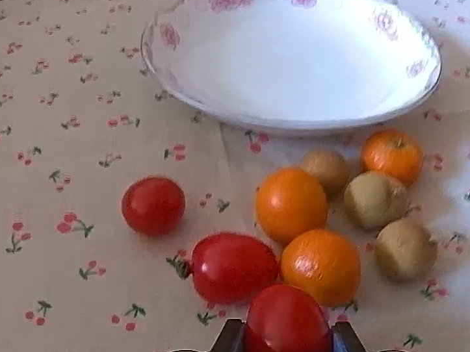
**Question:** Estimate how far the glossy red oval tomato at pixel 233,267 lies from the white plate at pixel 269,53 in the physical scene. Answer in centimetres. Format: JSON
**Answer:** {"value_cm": 18.0}

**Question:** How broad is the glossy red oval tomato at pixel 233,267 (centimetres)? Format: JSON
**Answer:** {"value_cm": 3.5}

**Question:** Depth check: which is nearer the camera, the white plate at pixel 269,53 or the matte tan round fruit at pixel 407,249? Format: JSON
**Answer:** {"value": "matte tan round fruit"}

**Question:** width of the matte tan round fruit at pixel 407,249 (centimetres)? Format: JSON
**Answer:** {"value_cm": 2.7}

